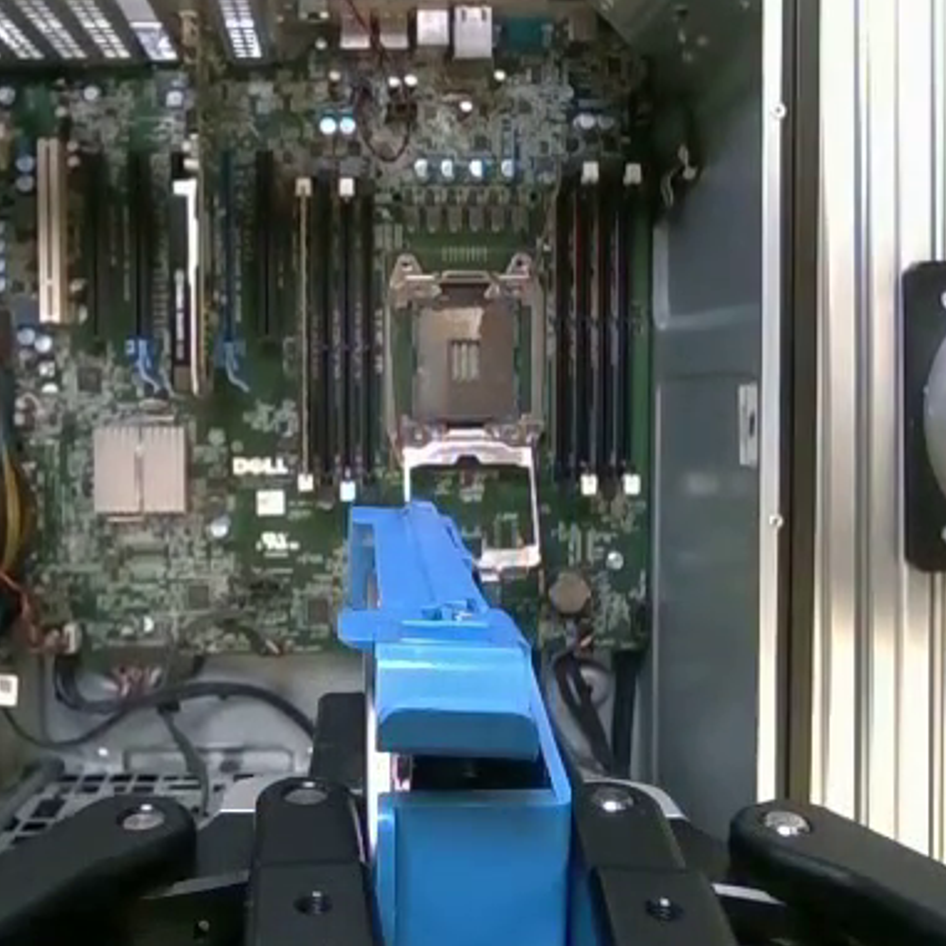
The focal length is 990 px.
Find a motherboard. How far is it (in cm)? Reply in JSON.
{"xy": [328, 281], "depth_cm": 47.5}
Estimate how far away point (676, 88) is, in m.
0.44
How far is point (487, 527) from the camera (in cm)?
48.4
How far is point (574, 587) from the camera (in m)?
0.48
